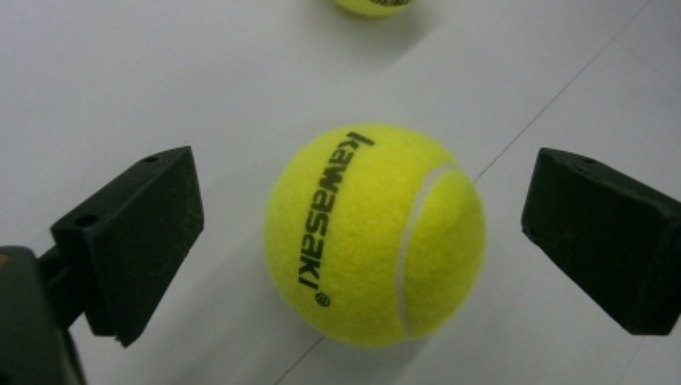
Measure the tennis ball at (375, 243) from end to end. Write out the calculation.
True span ≈ 5.8 cm
Edge pixels: (375, 125), (375, 345)
Apparent span = 345 - 125 = 220 px
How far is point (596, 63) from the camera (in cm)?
19.5
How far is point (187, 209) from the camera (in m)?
0.083
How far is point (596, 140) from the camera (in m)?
0.174
